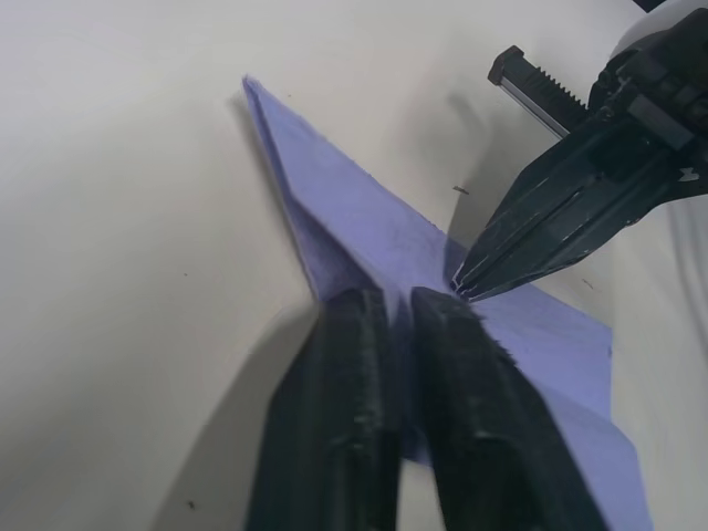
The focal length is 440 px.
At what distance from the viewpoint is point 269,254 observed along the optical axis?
4.09 inches

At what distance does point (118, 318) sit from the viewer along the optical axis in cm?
8.6

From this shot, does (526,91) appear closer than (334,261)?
No

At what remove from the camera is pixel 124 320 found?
0.087 m

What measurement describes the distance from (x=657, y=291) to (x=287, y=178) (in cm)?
18.6

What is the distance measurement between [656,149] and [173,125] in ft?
0.452

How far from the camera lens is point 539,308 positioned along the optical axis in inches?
5.22

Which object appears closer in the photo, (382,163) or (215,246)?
(215,246)

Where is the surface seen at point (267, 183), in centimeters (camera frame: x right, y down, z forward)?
(-2.2, -2.1, 11.0)

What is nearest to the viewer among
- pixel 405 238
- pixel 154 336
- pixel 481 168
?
pixel 154 336

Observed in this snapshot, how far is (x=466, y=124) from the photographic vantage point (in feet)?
0.591

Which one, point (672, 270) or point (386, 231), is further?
point (672, 270)

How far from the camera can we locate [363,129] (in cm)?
14.4

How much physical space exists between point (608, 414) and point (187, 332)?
12.4 cm

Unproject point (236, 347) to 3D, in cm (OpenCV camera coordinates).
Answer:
(-2.5, 1.8, 9.2)

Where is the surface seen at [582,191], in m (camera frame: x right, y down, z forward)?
(0.067, -0.021, 0.127)

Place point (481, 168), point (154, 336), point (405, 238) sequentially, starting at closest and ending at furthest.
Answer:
point (154, 336)
point (405, 238)
point (481, 168)

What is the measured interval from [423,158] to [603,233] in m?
0.063

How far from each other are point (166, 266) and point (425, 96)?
0.419 feet

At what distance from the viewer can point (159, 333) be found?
0.289ft

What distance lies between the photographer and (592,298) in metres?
0.166

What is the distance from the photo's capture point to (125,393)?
82 mm

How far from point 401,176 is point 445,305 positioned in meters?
0.069
